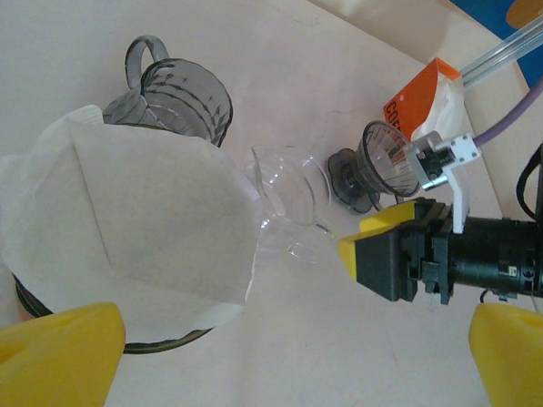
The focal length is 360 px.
Question: Is the fingertip distance to the white paper coffee filter at [137, 234] shorter than 7.2 centimeters? Reply YES or NO.
Answer: NO

